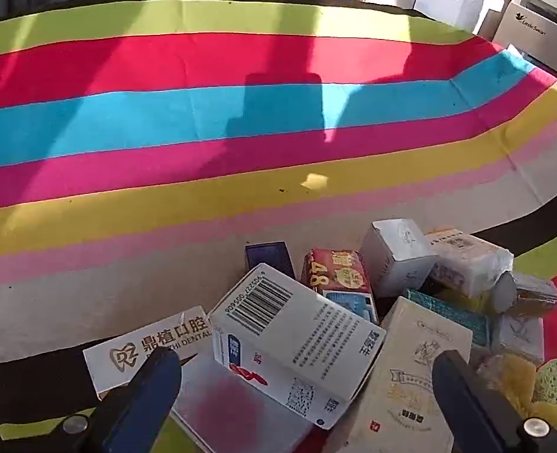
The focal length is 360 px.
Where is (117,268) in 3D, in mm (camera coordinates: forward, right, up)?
(237, -112, -28)

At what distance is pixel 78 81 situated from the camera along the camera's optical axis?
28.5 cm

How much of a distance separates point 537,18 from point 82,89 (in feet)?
2.049

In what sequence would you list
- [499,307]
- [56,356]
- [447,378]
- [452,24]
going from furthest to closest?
[452,24] > [499,307] > [56,356] > [447,378]

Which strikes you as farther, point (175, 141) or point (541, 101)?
point (541, 101)

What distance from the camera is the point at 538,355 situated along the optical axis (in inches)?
7.45

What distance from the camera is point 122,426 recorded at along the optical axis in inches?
2.80

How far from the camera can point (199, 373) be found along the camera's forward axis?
16.4 cm

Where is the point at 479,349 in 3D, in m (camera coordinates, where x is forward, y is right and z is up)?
(0.203, 0.130, -0.079)

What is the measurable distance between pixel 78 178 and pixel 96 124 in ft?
0.179

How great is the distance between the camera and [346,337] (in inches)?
5.60

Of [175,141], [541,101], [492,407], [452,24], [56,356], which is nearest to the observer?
[492,407]

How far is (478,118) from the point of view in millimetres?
439

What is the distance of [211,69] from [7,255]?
0.255 m

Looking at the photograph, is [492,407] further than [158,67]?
No

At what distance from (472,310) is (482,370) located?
2.48 inches

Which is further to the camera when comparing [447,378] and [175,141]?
[175,141]

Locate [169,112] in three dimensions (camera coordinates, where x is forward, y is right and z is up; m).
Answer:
(0.320, -0.102, 0.107)

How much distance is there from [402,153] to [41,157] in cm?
36.6

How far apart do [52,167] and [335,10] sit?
1.184 ft

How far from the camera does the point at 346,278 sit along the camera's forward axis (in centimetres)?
22.9

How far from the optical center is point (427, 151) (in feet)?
1.322

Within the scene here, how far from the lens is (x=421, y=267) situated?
243mm
